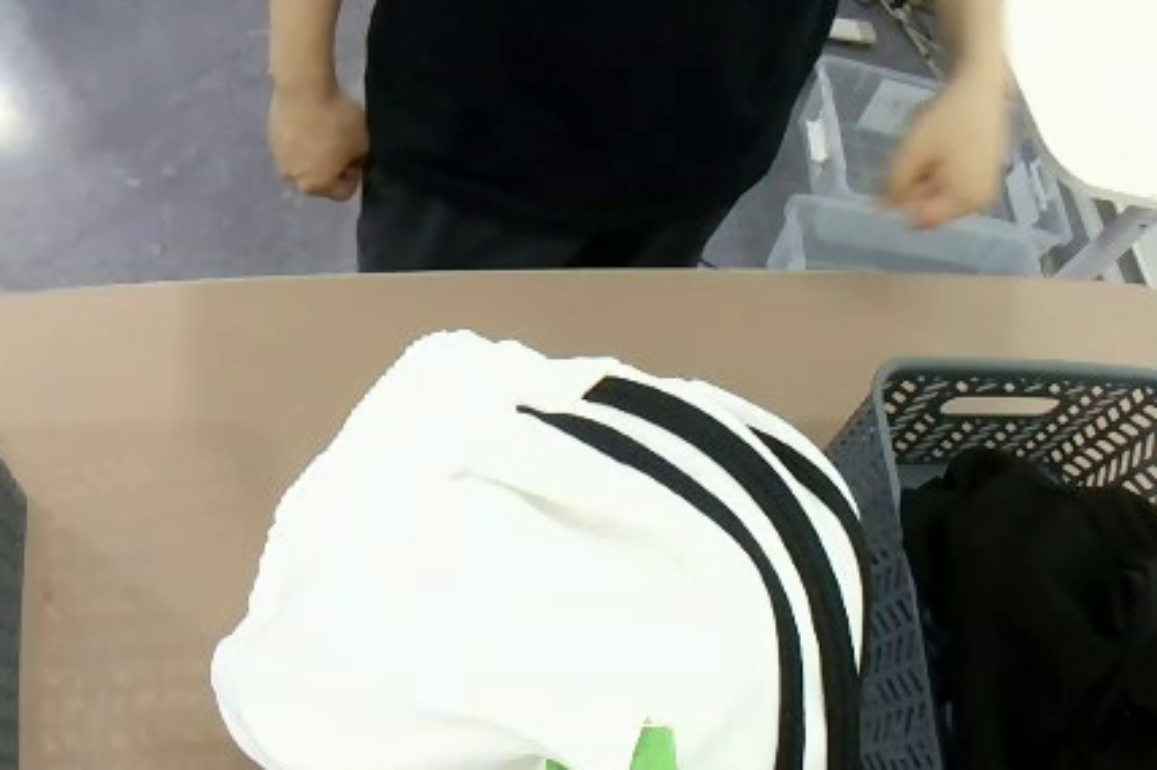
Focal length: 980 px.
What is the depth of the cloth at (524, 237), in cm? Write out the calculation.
Actual size: about 28.9 cm
Edge pixels: (361, 217), (697, 259)
Size in pixels = sqrt((697 - 361)^2 + (259 - 217)^2) = 339 px
Distance from the camera = focal length * actual size / size in pixels = 980 * 28.9 / 339 = 83.5 cm
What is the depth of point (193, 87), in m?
1.638
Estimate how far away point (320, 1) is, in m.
0.610
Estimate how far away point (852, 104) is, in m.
1.853
